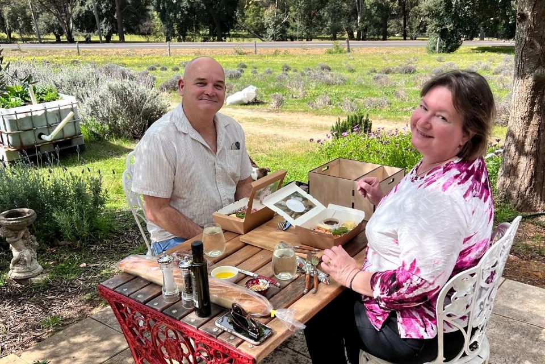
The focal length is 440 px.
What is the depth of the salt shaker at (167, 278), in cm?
188.3
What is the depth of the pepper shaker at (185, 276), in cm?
178.9
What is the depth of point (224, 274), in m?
2.068
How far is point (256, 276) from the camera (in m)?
2.049
